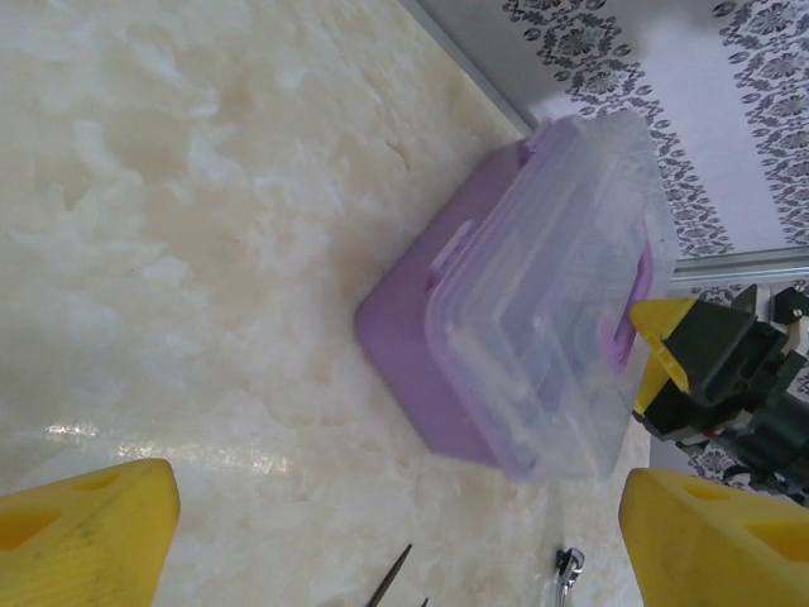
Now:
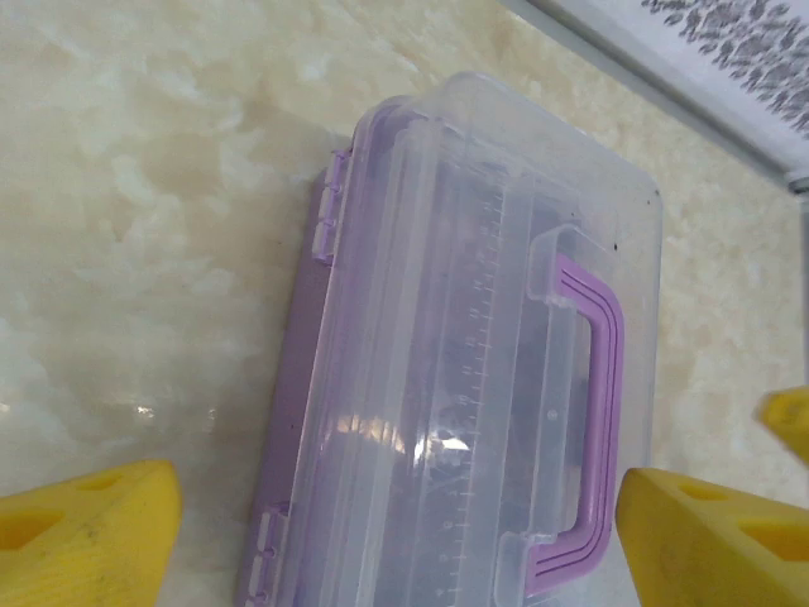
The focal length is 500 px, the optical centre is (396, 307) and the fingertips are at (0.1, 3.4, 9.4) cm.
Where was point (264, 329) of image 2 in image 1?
[211, 327]
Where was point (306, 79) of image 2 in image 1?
[282, 86]
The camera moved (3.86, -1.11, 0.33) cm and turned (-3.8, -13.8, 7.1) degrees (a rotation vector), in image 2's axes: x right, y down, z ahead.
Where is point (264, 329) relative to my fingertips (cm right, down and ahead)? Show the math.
Same point in image 1: (211, 327)
Lens distortion: small
Corrected for the turn = (211, 327) rotated by (3.8, 13.8, -7.1) degrees = (341, 308)
Disparity in x = 341 - 264 = 77 px
Pixels from centre = 341 - 396 = -55 px
Depth = (focal length * move right - pixels from centre * move ahead) / disparity = (500 * 3.86 - (-55) * 0.33) / 77 = (1930 - (-18.15)) / 77 = 1948.15 / 77 = 25.3 cm
Right of the camera = (x - centre x) * depth / focal length = (264 - 396) * 25.3 / 500 = -6.7 cm
Down from the camera = (y - centre y) * depth / focal length = (329 - 307) * 25.3 / 500 = 1.1 cm
Offset = (right, down, depth) - fingertips = (-6.7, 1.1, 25.3) - (0.1, 3.4, 9.4) = (-6.8, -2.3, 15.9) cm
Would closing now pinch that exact spot? no
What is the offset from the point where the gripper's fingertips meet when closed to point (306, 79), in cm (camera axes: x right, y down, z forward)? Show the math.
Same point in image 1: (282, 86)
Lens distortion: small
Corrected for the turn = (282, 86) rotated by (3.8, 13.8, -7.1) degrees = (374, 61)
Disparity in x = 374 - 306 = 68 px
Pixels from centre = 374 - 396 = -22 px
Depth = (focal length * move right - pixels from centre * move ahead) / disparity = (500 * 3.86 - (-22) * 0.33) / 68 = (1930 - (-7.26)) / 68 = 1937.26 / 68 = 28.5 cm
Right of the camera: about -5.2 cm
Down from the camera: about -13.2 cm
Offset = (right, down, depth) - fingertips = (-5.2, -13.2, 28.5) - (0.1, 3.4, 9.4) = (-5.3, -16.6, 19.1) cm
Would closing now pinch that exact spot? no
